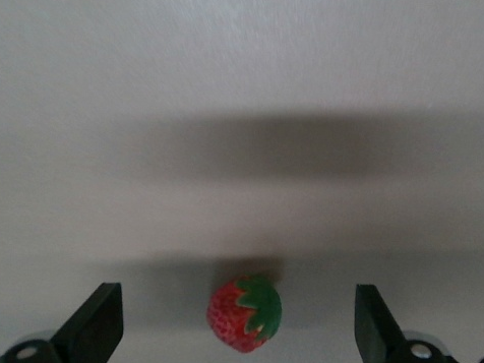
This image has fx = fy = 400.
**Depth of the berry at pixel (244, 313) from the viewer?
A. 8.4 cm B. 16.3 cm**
B

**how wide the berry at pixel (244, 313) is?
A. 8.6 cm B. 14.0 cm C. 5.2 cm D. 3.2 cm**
D

